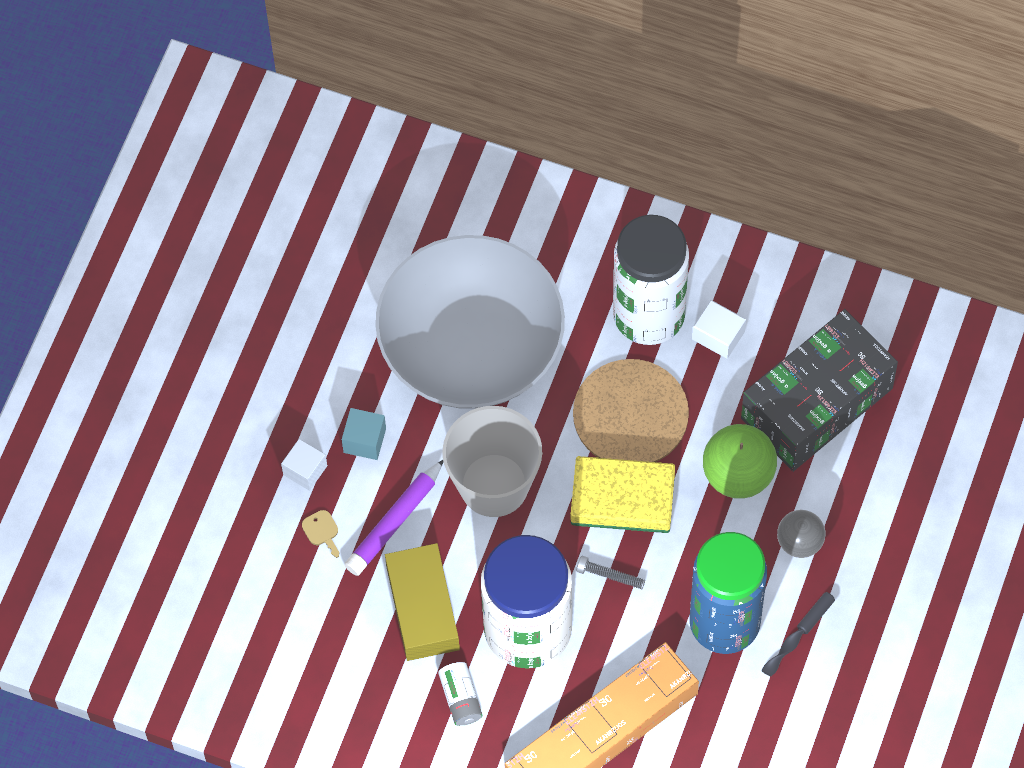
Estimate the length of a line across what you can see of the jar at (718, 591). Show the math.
True size ≈ 6.0 cm
Opposite edges: (692, 589), (763, 595)
Size in the image = √((763 - 692)² + (595 - 589)²) = 71 px
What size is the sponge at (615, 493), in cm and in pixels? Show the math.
True size ≈ 8.8 cm
Opposite edges: (573, 490), (672, 498)
Size in the image = √((672 - 573)² + (498 - 490)²) = 99 px
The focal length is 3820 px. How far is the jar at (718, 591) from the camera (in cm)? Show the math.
Depth = focal length · true size / size in the image = 3820 · 6.0 / 71 = 322.8 cm
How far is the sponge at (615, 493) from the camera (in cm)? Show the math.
Depth = focal length · true size / size in the image = 3820 · 8.8 / 99 = 339.6 cm
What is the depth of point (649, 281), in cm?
336.4
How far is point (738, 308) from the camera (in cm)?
350.4
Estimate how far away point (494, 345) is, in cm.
348.9
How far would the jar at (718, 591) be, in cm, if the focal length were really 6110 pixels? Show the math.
Depth = focal length · true size / size in the image = 6110 · 6.0 / 71 = 516.3 cm
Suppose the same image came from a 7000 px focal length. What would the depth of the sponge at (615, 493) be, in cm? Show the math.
Depth = focal length · true size / size in the image = 7000 · 8.8 / 99 = 622.2 cm
